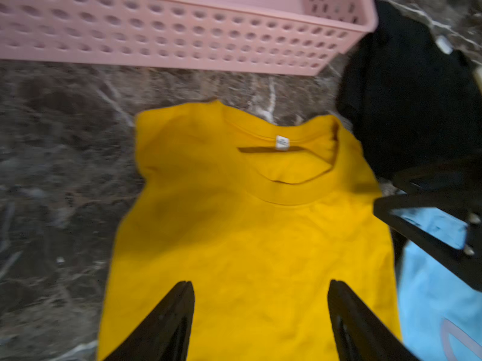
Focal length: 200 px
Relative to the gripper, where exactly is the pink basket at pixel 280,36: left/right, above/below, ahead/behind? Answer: Right: 1.8 cm, then up: 11.1 cm, then forward: 15.6 cm
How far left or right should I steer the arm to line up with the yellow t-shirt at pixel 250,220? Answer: Left: 1.0 cm
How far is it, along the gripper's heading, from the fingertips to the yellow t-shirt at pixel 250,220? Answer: 9.0 cm
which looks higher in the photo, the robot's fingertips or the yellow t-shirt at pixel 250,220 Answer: The yellow t-shirt at pixel 250,220
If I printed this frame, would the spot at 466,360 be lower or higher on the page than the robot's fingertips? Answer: Lower
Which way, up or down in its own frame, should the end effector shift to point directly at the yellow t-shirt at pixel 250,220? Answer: Down
